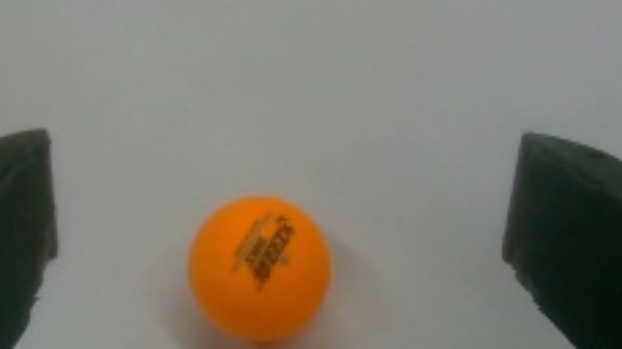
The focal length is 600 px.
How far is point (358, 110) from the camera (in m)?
0.241
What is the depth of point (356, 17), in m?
0.280
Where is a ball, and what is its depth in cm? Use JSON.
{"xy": [260, 257], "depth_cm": 15.3}
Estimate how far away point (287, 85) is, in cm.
25.1
